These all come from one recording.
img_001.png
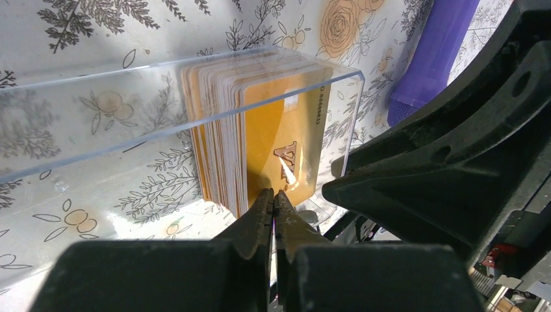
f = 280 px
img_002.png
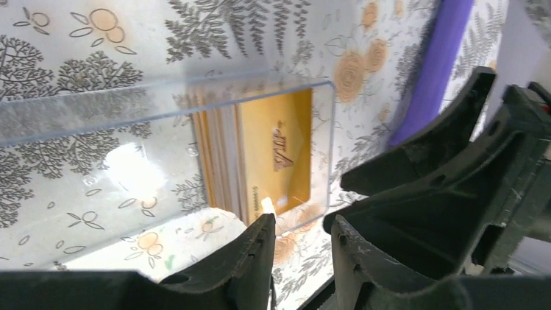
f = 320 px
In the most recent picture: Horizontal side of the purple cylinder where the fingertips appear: left
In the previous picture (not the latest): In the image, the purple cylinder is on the right.
